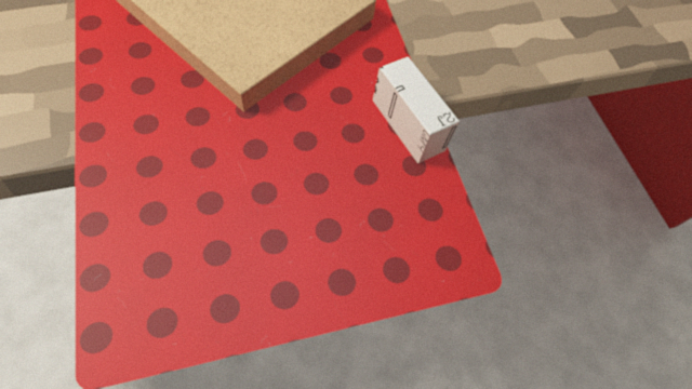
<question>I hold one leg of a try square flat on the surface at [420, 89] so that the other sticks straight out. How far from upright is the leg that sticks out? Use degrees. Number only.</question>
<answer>0</answer>
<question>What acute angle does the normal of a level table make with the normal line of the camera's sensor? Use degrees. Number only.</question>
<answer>28</answer>
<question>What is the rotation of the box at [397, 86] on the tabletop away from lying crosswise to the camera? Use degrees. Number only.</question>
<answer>60</answer>
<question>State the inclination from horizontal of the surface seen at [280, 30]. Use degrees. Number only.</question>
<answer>0</answer>
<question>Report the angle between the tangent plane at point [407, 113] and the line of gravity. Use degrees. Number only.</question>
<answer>1</answer>
